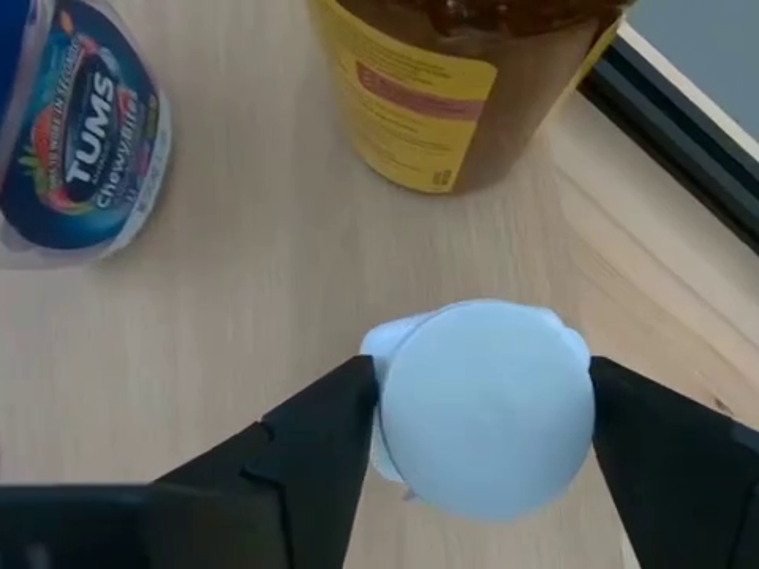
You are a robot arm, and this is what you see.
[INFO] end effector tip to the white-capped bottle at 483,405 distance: 2 centimetres
